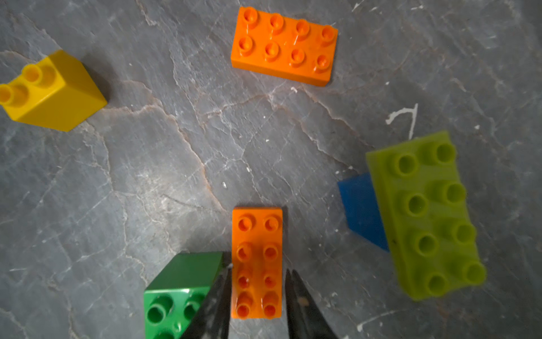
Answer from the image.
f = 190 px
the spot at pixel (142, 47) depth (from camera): 4.8 in
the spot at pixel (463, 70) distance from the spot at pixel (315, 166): 4.8 in
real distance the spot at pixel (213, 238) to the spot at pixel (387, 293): 4.9 in
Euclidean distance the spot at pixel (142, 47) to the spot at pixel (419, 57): 7.3 in
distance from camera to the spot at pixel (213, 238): 5.0 in
